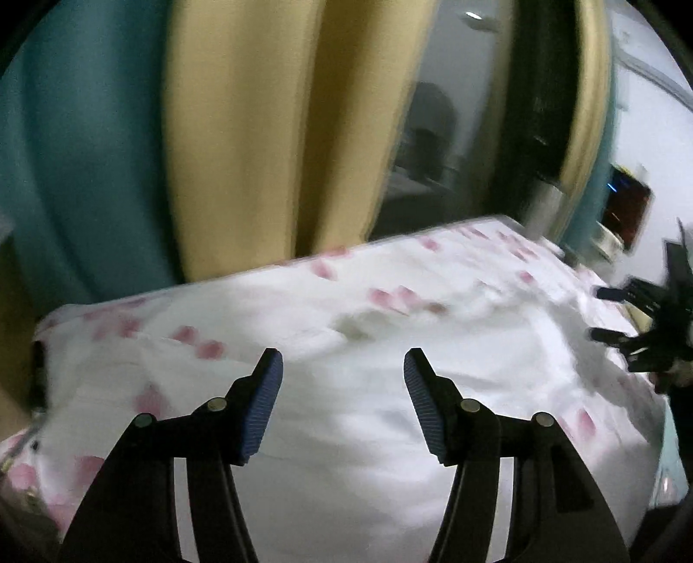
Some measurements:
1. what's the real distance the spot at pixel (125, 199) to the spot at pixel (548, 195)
28.9 inches.
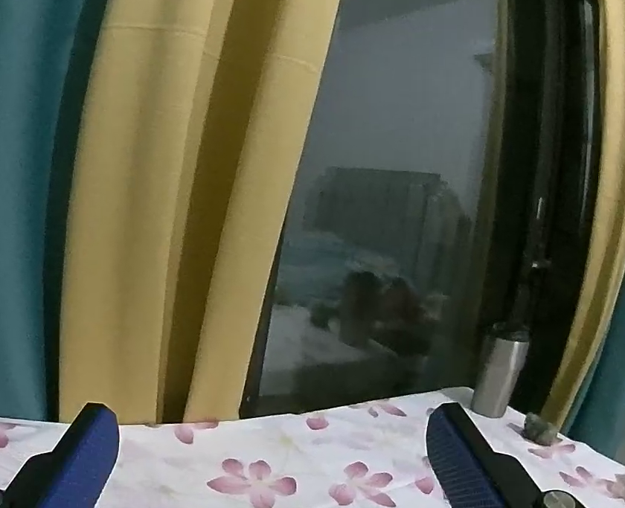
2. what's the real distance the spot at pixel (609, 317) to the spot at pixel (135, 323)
42.6 inches.
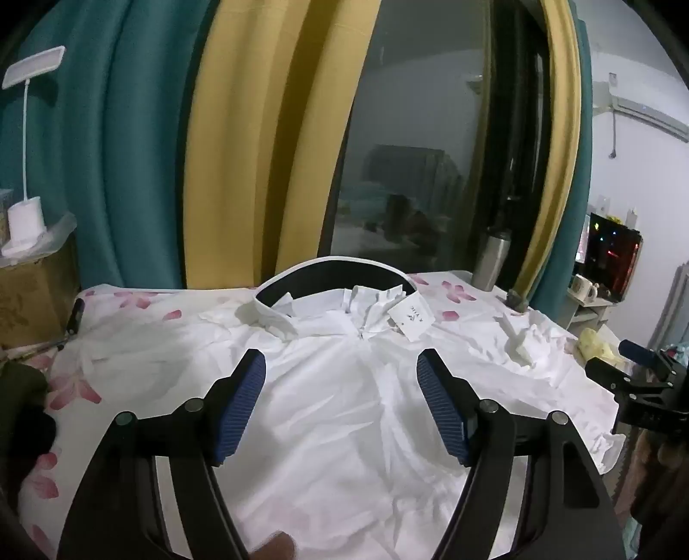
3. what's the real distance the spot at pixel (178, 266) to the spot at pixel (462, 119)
45.6 inches.
